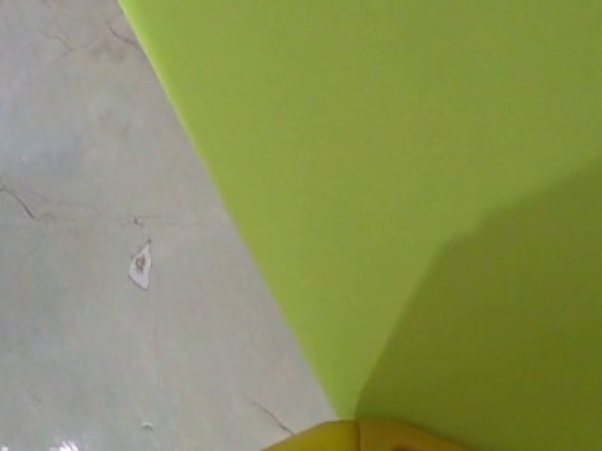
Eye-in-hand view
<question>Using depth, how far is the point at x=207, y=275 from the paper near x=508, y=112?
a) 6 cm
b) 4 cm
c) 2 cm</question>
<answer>a)</answer>
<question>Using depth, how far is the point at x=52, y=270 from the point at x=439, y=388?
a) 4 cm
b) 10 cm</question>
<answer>b)</answer>
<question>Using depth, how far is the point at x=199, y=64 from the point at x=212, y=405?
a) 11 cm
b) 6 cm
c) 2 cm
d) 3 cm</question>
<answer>b)</answer>
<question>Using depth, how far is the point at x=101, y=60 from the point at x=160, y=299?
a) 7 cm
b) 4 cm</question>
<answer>b)</answer>
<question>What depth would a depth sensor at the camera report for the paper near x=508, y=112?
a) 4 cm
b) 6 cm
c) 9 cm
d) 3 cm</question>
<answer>b)</answer>
